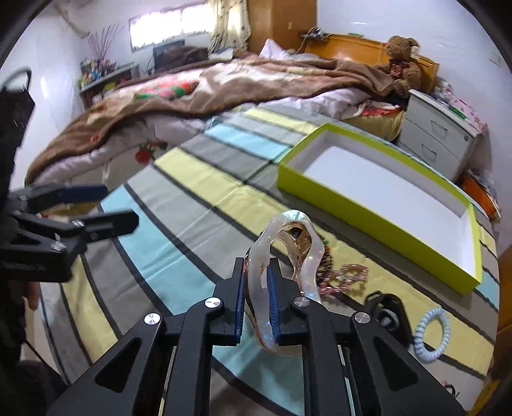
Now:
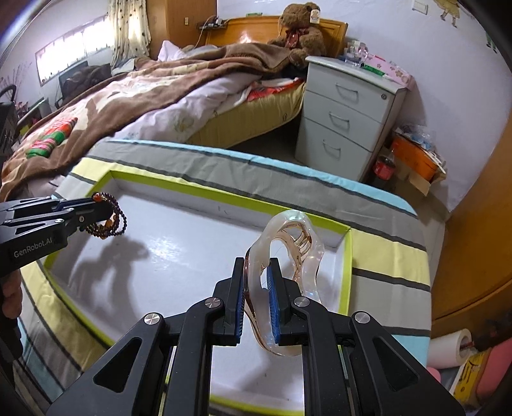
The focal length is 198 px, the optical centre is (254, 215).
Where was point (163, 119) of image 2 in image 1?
[306, 107]
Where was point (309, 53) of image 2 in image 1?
[410, 86]
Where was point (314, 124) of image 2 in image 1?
[407, 150]
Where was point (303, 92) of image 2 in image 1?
[402, 120]
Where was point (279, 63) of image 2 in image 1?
[385, 88]
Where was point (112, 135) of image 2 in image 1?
[258, 104]
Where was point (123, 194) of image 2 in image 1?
[333, 145]
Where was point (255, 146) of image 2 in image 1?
hidden
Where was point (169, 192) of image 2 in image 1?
[382, 155]
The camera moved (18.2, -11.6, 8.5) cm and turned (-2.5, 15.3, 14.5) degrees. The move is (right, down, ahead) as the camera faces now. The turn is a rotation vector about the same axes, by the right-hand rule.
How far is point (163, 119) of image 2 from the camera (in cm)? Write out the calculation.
Match in image 1: (306, 107)
Lens distortion: too large to triangulate
Depth by eye ≈ 46.4 cm
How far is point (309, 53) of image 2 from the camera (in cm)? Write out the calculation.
Match in image 1: (410, 86)
Lens distortion: too large to triangulate
Depth by eye ≈ 67.9 cm
